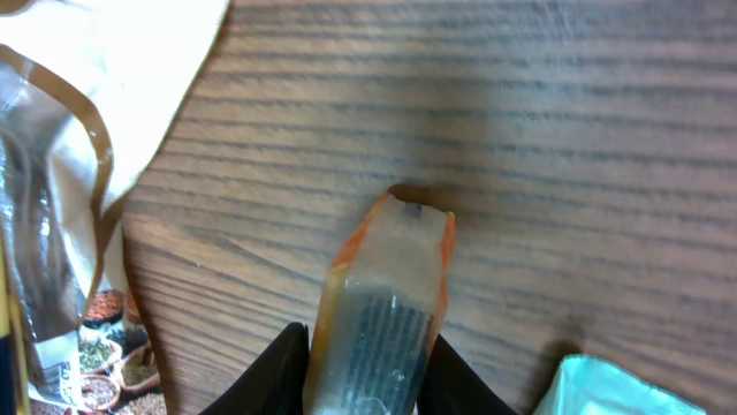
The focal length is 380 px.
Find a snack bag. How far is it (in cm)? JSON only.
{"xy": [385, 293], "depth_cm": 8.5}
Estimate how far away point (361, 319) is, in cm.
8.5
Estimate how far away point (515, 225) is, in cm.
12.1
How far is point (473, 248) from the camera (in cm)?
12.5
